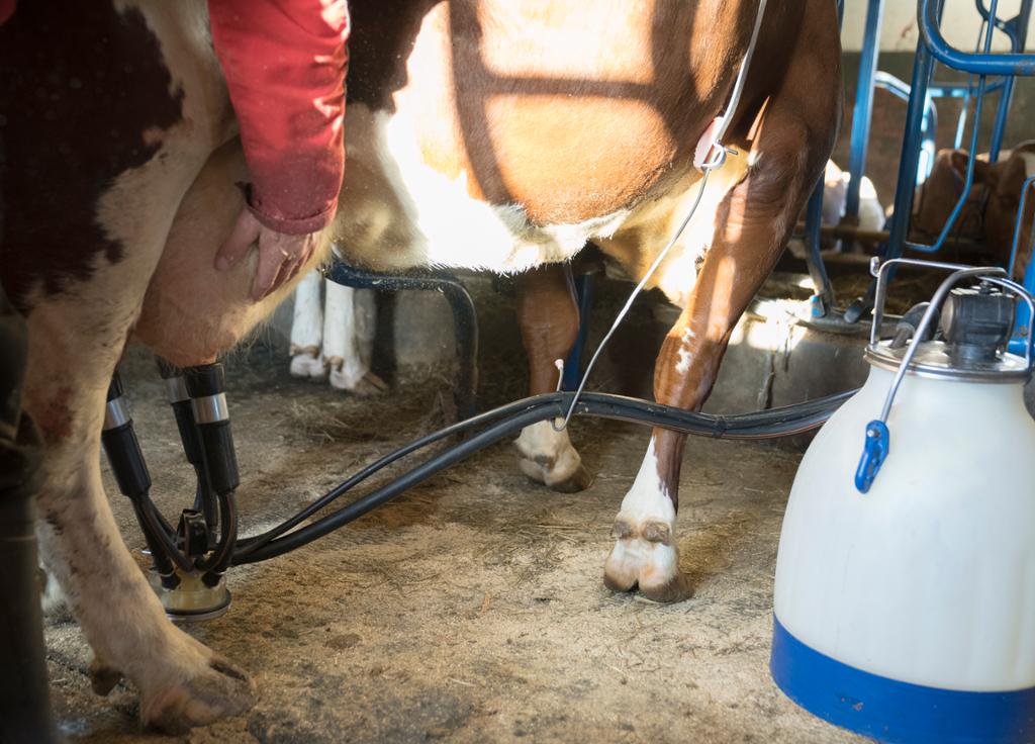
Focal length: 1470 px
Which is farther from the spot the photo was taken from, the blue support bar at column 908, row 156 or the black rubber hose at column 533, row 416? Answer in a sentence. That's the blue support bar.
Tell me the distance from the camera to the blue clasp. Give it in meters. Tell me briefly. Somewhere near 1.79 m.
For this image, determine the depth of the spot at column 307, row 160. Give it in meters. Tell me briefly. Looks like 1.79 m.
